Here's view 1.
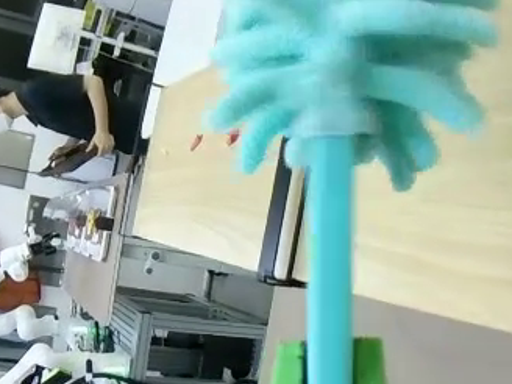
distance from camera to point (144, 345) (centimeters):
222.2
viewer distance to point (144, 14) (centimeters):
517.2
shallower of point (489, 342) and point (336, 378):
point (336, 378)
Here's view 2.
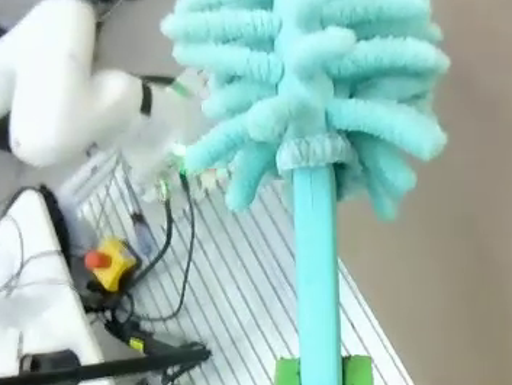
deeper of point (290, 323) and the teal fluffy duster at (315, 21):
point (290, 323)
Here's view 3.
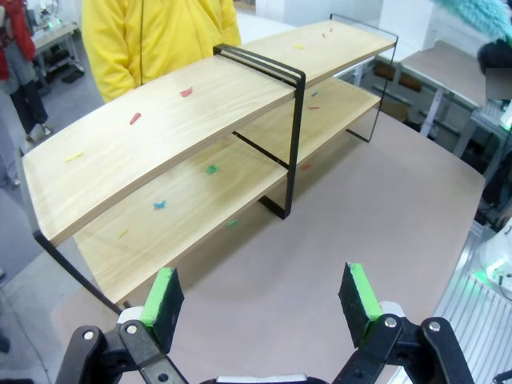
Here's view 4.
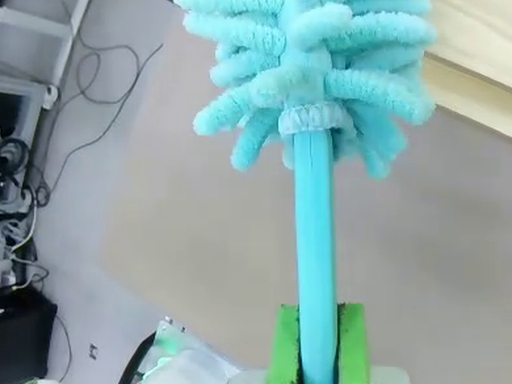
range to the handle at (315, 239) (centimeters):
12.8
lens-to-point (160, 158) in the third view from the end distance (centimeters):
94.7
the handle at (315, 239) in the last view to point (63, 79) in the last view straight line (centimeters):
220.7
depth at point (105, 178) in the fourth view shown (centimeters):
191.8
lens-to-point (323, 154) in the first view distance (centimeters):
12.5
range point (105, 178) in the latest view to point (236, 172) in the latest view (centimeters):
140.2
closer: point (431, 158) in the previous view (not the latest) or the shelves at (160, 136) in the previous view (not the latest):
shelves at (160, 136) in the previous view (not the latest)
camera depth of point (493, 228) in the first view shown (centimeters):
23.6
